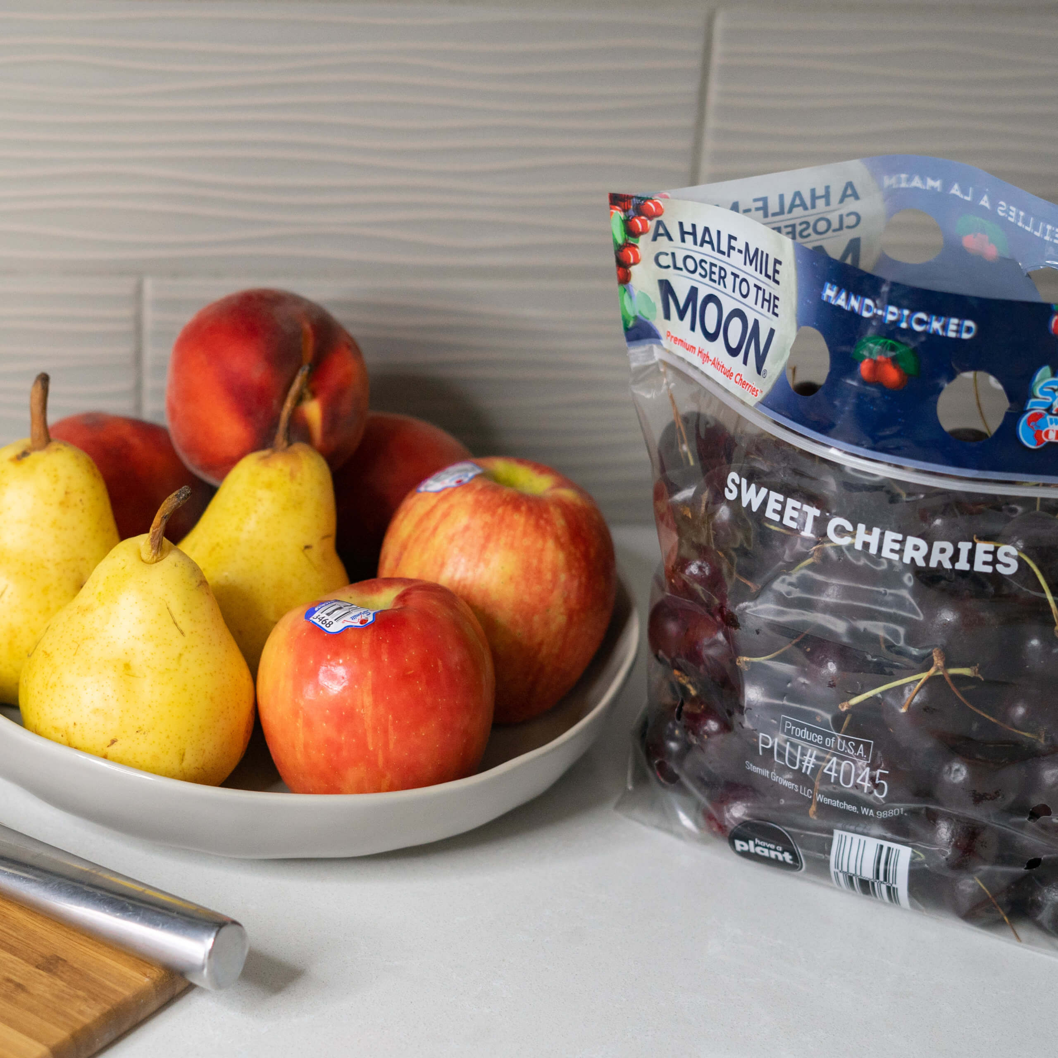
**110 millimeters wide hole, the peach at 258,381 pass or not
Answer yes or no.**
yes

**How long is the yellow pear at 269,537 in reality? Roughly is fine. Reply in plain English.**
My estimate is 107 millimeters.

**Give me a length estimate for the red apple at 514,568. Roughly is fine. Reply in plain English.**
86 millimeters or so.

